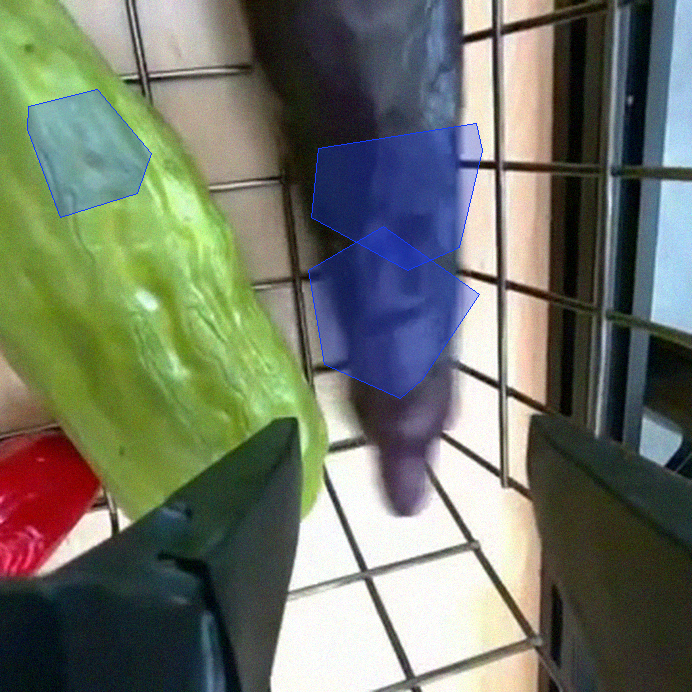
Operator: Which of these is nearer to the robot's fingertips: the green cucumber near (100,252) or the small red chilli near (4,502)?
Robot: The green cucumber.
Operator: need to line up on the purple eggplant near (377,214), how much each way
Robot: Left by 0.005 m / up by 0.036 m.
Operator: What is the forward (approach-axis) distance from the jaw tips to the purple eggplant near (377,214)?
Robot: ~0.032 m.
